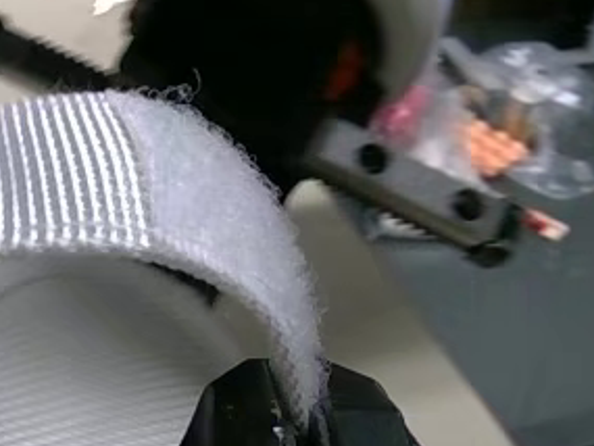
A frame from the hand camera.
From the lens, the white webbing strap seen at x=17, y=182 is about 2.9 in away.
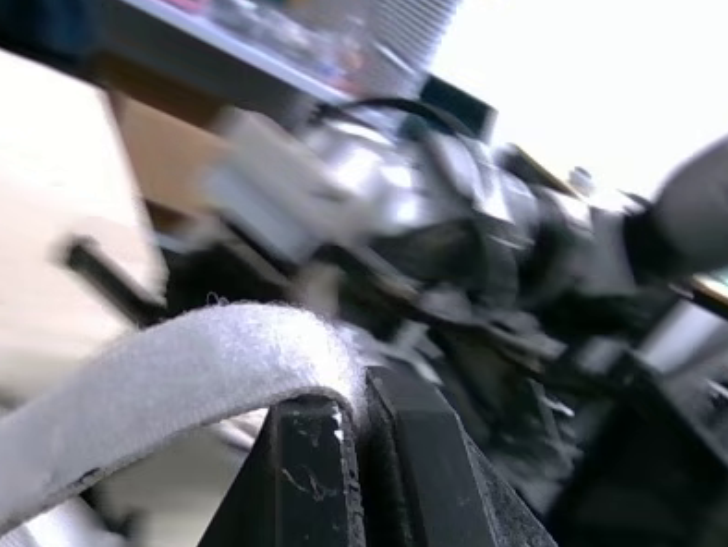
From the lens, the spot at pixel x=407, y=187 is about 10.1 in away.
